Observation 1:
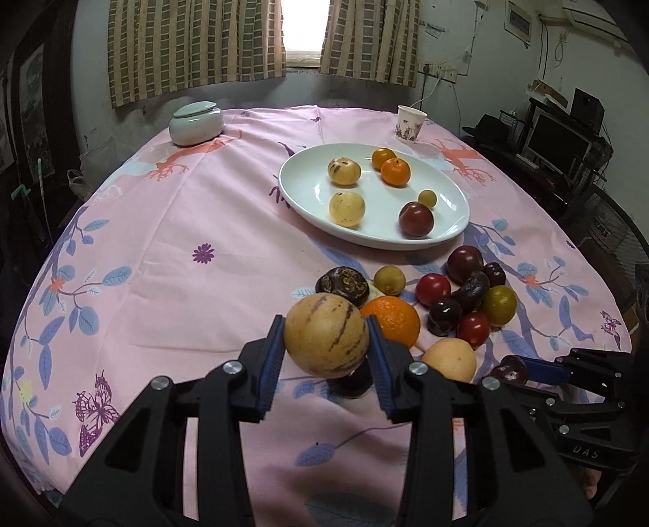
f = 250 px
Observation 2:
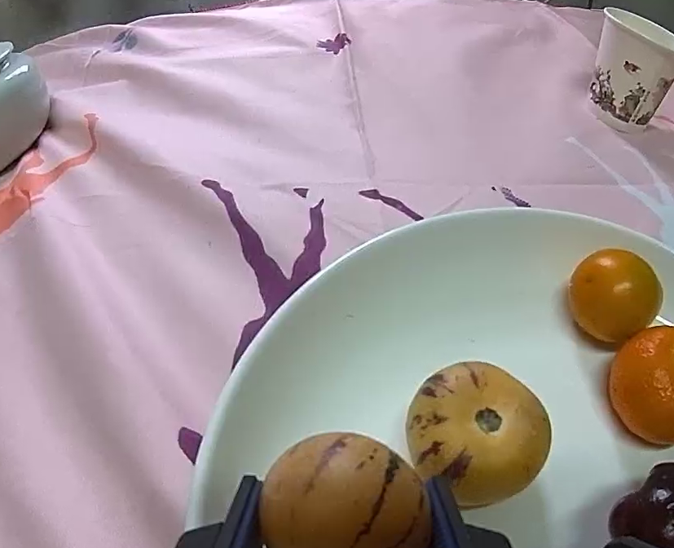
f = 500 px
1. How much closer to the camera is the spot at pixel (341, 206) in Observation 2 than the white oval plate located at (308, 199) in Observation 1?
5 centimetres
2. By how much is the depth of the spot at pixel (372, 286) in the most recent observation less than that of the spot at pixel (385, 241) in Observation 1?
4 centimetres
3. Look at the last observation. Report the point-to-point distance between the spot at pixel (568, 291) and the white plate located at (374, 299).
8 centimetres
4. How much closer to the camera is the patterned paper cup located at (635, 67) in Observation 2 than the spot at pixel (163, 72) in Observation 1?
46 centimetres
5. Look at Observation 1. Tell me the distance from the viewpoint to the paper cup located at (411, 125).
49 centimetres
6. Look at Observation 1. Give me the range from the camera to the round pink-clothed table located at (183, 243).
25 centimetres
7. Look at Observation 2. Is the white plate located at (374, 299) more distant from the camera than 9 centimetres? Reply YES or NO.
YES
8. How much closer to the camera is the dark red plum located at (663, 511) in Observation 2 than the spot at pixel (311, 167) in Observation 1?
25 centimetres
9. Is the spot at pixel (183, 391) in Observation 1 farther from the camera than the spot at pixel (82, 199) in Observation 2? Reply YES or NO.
NO
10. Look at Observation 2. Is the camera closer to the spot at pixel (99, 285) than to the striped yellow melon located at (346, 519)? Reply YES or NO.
NO
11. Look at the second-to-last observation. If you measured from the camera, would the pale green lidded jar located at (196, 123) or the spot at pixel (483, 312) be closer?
The spot at pixel (483, 312)
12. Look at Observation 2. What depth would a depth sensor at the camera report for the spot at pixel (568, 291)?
19 centimetres
